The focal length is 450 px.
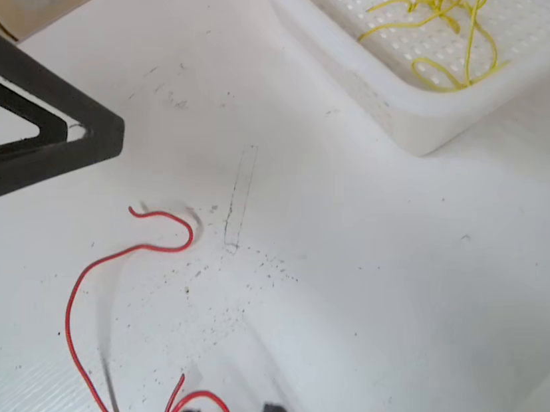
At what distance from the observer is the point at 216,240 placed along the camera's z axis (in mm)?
332

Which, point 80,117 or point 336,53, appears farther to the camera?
point 336,53

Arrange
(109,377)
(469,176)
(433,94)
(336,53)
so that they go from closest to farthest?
(433,94) → (336,53) → (109,377) → (469,176)

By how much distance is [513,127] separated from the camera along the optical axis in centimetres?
34.7

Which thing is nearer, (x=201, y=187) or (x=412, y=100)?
(x=412, y=100)

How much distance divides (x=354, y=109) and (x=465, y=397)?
0.207m

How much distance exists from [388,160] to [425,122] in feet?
0.235

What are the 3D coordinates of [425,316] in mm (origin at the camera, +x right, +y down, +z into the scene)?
(93, 64, 294)

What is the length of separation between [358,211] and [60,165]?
0.723ft

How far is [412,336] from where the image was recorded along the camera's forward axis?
0.951ft

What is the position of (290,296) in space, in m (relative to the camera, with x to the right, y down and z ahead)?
(0.009, 0.056, 0.309)

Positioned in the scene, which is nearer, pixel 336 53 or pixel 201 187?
pixel 336 53

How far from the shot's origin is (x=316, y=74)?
1.291 feet

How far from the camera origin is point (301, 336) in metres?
0.296

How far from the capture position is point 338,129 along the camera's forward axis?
14.38 inches

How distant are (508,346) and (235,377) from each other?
0.163m

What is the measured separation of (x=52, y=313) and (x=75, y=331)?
0.082 feet

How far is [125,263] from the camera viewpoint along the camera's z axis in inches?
13.08

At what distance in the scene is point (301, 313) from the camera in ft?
0.992

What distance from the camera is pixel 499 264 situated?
0.304 m

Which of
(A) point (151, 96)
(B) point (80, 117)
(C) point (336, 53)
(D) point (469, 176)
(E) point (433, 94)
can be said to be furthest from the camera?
(A) point (151, 96)

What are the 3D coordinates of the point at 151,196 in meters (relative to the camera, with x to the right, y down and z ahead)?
(-0.101, -0.008, 0.356)

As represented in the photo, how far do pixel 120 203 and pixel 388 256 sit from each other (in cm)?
21.0
